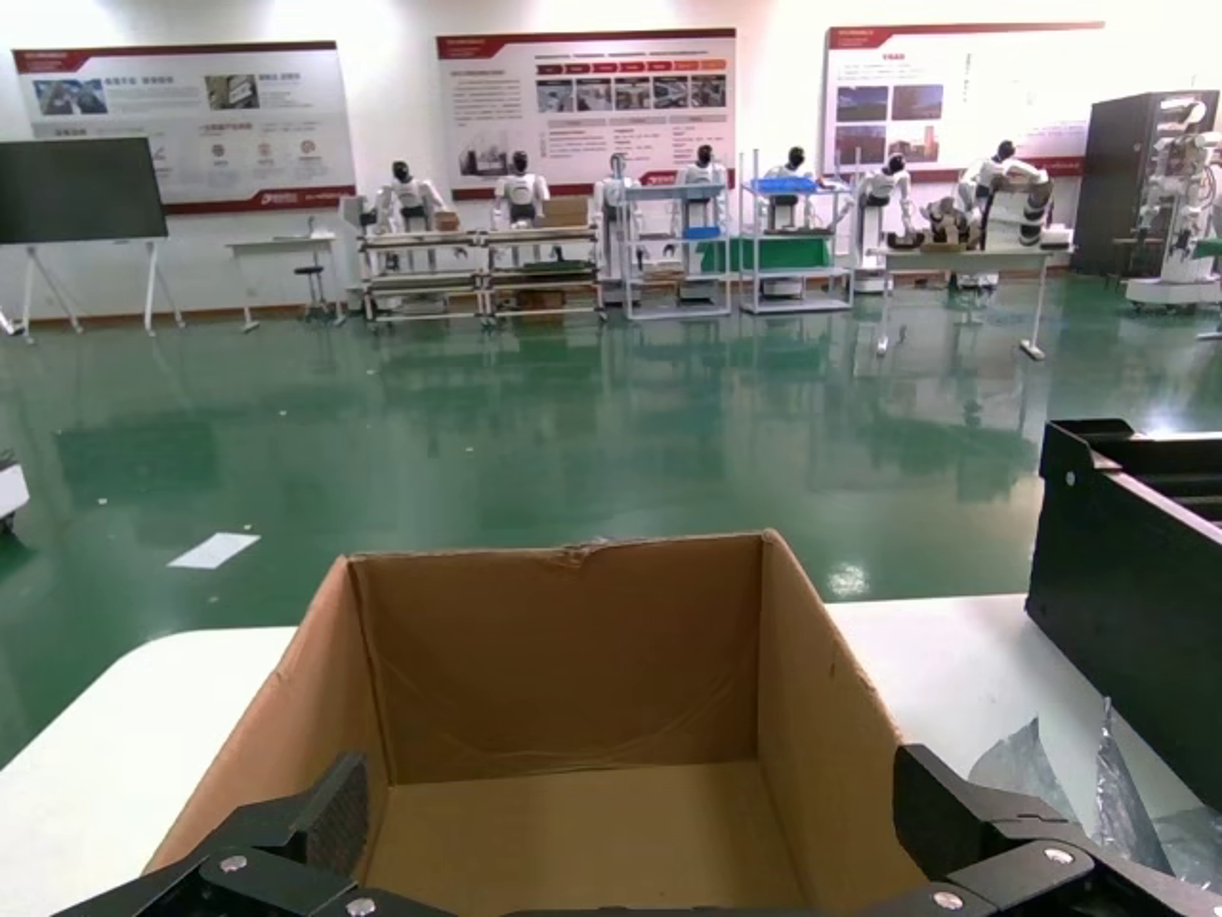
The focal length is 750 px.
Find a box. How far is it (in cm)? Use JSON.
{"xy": [642, 725], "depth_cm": 45.8}
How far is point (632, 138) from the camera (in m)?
6.39
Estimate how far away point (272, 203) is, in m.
6.29
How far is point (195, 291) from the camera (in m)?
6.40
